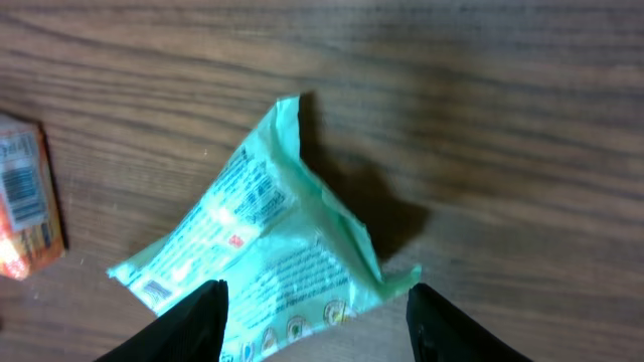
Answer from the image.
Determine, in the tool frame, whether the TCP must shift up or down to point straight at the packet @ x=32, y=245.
It's down.

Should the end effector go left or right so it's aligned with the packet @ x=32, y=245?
Left, that's it.

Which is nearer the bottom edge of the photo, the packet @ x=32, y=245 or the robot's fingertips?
The robot's fingertips are closer to the bottom edge than the packet @ x=32, y=245.

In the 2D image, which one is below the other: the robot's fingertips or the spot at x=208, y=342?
In the 2D image, the spot at x=208, y=342 is below the robot's fingertips.

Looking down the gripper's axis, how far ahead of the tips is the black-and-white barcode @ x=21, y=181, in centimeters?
6.1 centimeters ahead.

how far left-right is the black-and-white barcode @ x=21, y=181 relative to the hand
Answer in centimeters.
Best guess: 13.6 centimeters to the left.

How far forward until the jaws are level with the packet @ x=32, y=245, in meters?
Around 0.057 meters to go.

